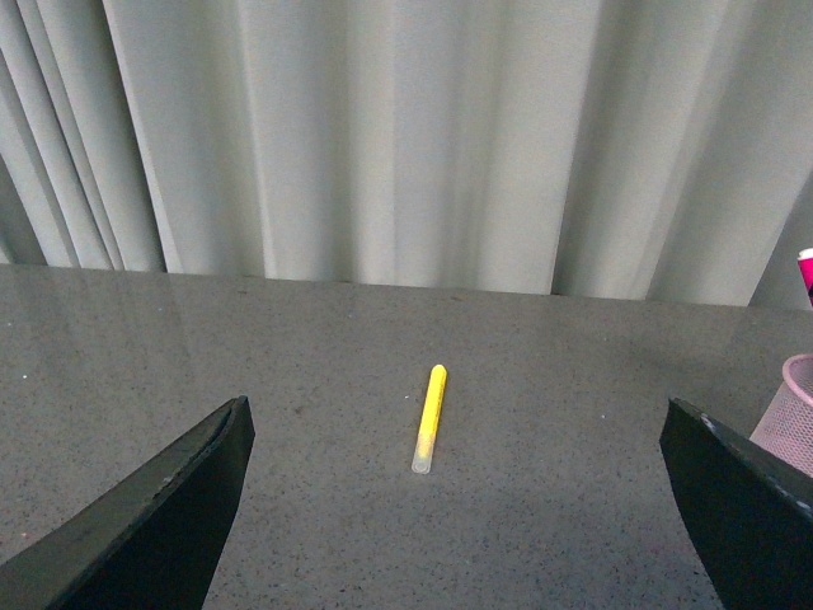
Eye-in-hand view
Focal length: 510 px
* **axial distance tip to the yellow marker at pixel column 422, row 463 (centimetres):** 22.7
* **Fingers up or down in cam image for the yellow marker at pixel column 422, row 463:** down
